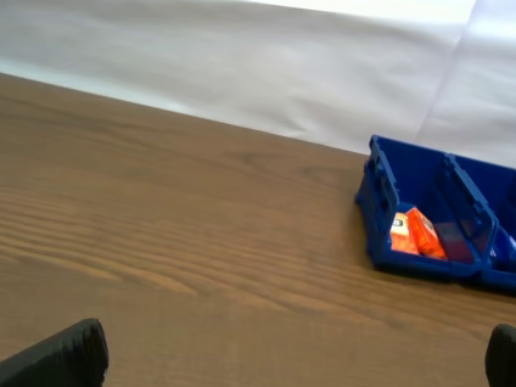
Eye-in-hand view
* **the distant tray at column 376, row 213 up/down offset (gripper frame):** 11.8 cm down
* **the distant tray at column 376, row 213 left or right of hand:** Right
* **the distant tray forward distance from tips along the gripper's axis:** 29.2 cm
